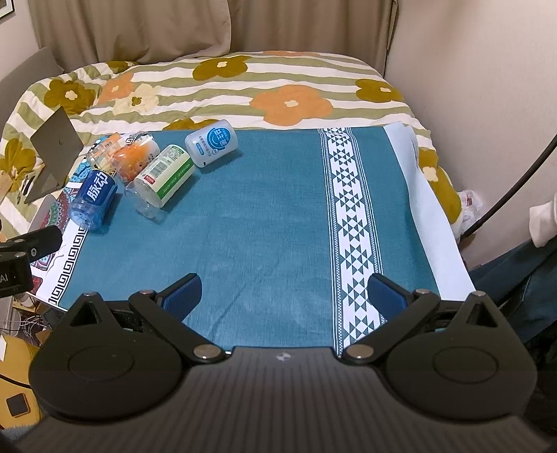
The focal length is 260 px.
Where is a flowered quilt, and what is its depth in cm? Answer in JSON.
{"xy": [273, 89], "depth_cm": 94.1}
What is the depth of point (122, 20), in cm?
100.6
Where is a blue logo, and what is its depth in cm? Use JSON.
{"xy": [219, 136], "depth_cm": 39.8}
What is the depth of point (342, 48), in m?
1.303
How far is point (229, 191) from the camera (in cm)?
40.1
